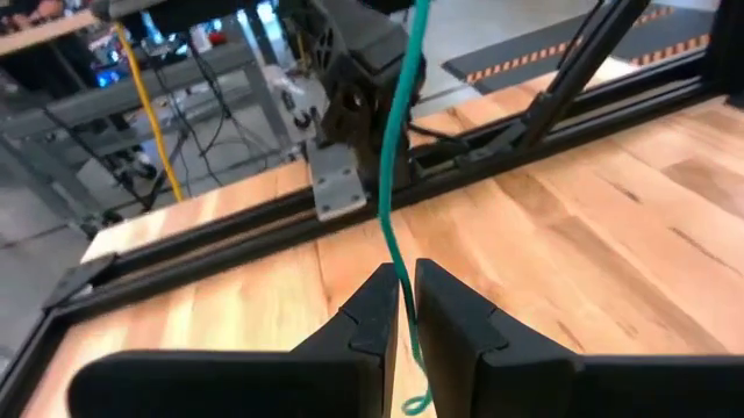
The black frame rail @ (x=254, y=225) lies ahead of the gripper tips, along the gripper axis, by 0.29 m.
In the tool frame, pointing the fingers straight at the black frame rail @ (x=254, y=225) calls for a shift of 0.15 m left and 0.10 m down.
